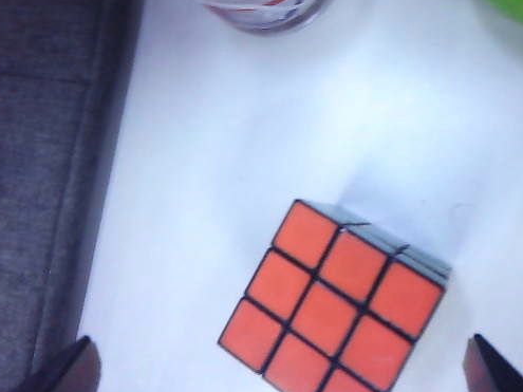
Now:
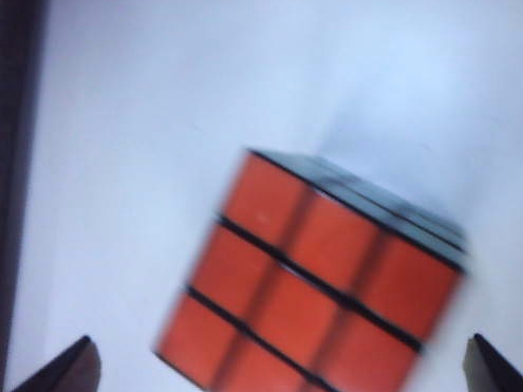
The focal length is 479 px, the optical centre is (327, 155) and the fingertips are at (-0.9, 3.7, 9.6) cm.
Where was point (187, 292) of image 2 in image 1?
[244, 298]
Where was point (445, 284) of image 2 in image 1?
[433, 299]
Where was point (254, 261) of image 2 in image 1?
[295, 278]
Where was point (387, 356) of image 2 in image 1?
[390, 349]
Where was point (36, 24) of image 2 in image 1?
[119, 95]
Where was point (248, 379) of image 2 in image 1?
[288, 363]
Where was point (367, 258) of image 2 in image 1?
[377, 279]
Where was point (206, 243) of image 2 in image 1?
[261, 264]
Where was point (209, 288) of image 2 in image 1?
[261, 297]
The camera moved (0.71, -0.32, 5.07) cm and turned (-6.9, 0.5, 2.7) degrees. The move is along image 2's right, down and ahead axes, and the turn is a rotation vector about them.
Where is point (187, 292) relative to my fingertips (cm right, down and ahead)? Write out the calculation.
Match in image 1: (244, 298)
Lens distortion: small
With the camera's turn undone = (244, 298) rotated by (6.9, -0.5, -2.7) degrees = (247, 241)
Parallax in x = 247 − 187 = 60 px
Pixels from centre = 247 − 327 = -80 px
Depth = (focal length × move right − pixels from centre × move ahead) ÷ parallax = (479 × 0.71 − (-80) × 5.07) ÷ 60 = (340.09 − (-405.6)) ÷ 60 = 745.69 ÷ 60 = 12.4 cm
Right of the camera = (x − centre x) × depth ÷ focal length = (187 − 327) × 12.4 ÷ 479 = -3.6 cm
Down from the camera = (y − centre y) × depth ÷ focal length = (292 − 155) × 12.4 ÷ 479 = 3.5 cm
Offset = (right, down, depth) − fingertips = (-3.6, 3.5, 12.4) − (-0.9, 3.7, 9.6) = (-2.7, -0.2, 2.8) cm
If I closed now, would that point be between the fingertips? no
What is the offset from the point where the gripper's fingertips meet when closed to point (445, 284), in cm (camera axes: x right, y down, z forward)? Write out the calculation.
Match in image 1: (433, 299)
Lens distortion: small
With the camera's turn undone = (433, 299) rotated by (6.9, -0.5, -2.7) degrees = (431, 233)
Parallax in y = 233 − 284 = -51 px
Pixels from centre = 233 − 155 = 78 px
Depth = (focal length × move down − pixels from centre × move ahead) ÷ parallax = (479 × (-0.32) − 78 × 5.07) ÷ (-51) = (-153.28 − 395.46) ÷ (-51) = -548.74 ÷ (-51) = 10.8 cm
Right of the camera = (x − centre x) × depth ÷ focal length = (445 − 327) × 10.8 ÷ 479 = 2.7 cm
Down from the camera = (y − centre y) × depth ÷ focal length = (284 − 155) × 10.8 ÷ 479 = 2.9 cm
Offset = (right, down, depth) − fingertips = (2.7, 2.9, 10.8) − (-0.9, 3.7, 9.6) = (3.6, -0.8, 1.2) cm
If I closed now, would that point be between the fingertips? maybe
